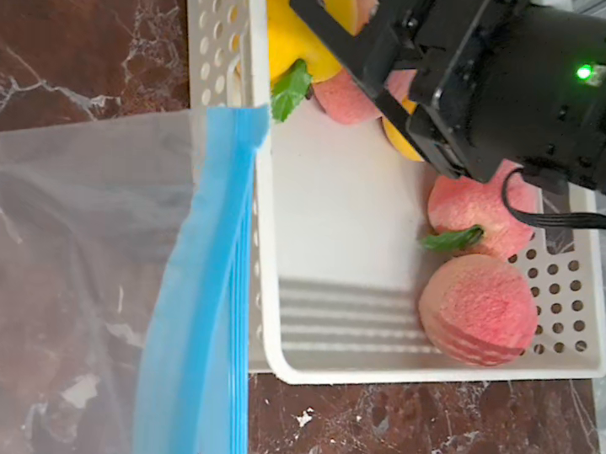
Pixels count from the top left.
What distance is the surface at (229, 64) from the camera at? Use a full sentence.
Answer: The surface at (229, 64) lies at roughly 32.1 cm from the camera.
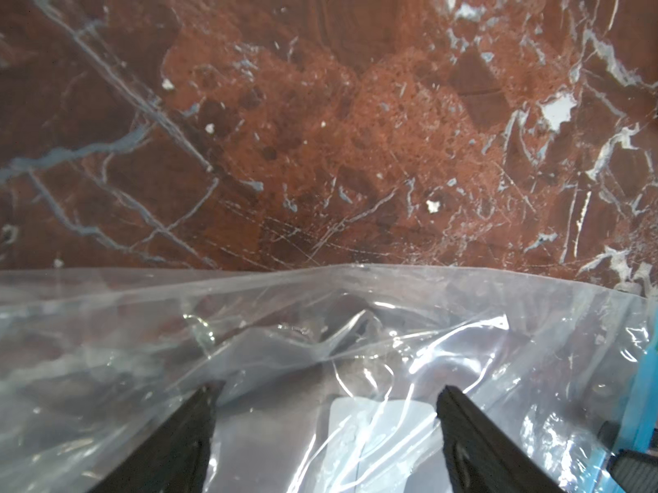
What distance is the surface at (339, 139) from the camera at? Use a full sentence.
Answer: The surface at (339, 139) lies at roughly 9.9 cm from the camera.
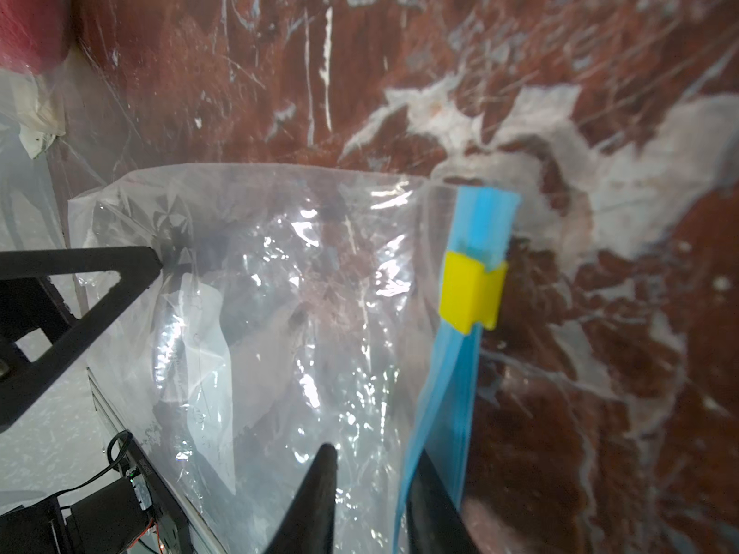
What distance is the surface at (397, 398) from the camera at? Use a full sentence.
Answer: The surface at (397, 398) lies at roughly 10.4 cm from the camera.
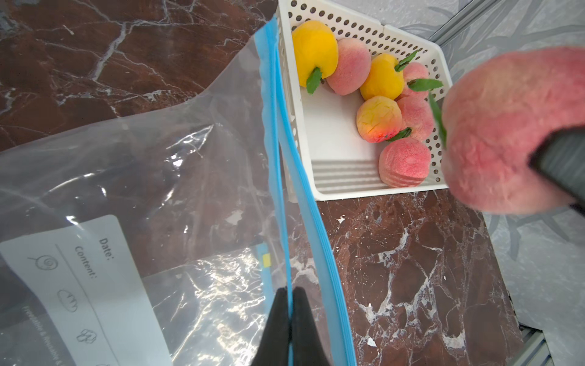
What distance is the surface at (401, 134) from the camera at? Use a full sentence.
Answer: The surface at (401, 134) lies at roughly 36.9 cm from the camera.
